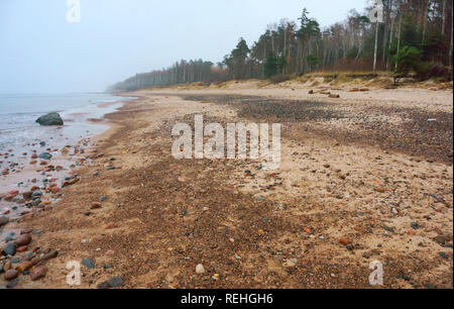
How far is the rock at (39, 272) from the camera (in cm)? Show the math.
Edge pixels: (29, 272), (46, 272)
Physical size ≈ 21.0 cm
Apparent size = 46 - 29 = 17 px
Focal length ≈ 230 px
Distance = focal length × physical size / apparent size = 230 × 21.0 / 17 = 284.1 cm
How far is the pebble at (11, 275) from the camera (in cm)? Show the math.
Edge pixels: (4, 274), (18, 274)
Physical size ≈ 18.7 cm
Apparent size = 18 - 4 = 14 px
Distance = focal length × physical size / apparent size = 230 × 18.7 / 14 = 307.2 cm
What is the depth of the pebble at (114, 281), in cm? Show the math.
Edge pixels: (106, 283), (123, 280)
Physical size ≈ 20.8 cm
Apparent size = √((123 - 106)² + (283 - 280)²) = 17 px
Distance = focal length × physical size / apparent size = 230 × 20.8 / 17 = 281.4 cm
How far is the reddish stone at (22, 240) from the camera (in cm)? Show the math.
Edge pixels: (14, 242), (31, 237)
Physical size ≈ 28.7 cm
Apparent size = √((31 - 14)² + (242 - 237)²) = 18 px
Distance = focal length × physical size / apparent size = 230 × 28.7 / 18 = 366.7 cm
